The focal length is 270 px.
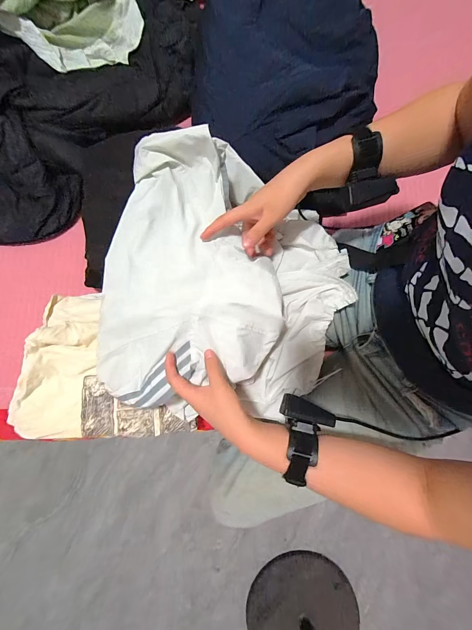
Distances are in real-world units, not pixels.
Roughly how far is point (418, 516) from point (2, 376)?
0.692 m

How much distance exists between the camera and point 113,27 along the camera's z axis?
0.555 m

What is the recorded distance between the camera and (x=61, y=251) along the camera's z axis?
1.892ft

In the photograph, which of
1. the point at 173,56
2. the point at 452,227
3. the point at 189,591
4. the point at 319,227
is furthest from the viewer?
the point at 189,591

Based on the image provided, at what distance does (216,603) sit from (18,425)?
0.974 metres

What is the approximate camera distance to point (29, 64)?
545 mm

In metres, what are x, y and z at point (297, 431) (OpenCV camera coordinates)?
(0.079, 0.151, 0.353)

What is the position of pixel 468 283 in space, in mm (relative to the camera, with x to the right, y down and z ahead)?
(187, -25, 218)

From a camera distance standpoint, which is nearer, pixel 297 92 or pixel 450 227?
pixel 450 227

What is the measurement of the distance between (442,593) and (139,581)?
1071 millimetres

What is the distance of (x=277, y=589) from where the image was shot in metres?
0.934

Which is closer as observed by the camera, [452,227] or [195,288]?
[452,227]

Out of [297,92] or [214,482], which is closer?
[297,92]

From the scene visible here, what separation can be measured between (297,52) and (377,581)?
1.524 meters

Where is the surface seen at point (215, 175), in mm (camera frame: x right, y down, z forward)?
(-33, -221, 425)

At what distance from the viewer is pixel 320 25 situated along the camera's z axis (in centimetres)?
47.0

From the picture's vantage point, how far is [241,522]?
0.483 meters

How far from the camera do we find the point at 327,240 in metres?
0.470

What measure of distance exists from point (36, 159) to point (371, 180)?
616 mm

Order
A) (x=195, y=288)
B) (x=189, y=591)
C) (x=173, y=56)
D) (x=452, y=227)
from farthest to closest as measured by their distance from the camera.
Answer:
(x=189, y=591) > (x=173, y=56) > (x=195, y=288) > (x=452, y=227)

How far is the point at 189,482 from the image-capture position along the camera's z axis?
0.978 metres

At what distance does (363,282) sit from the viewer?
43.1 cm

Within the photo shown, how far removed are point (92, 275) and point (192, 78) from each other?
46.8 cm
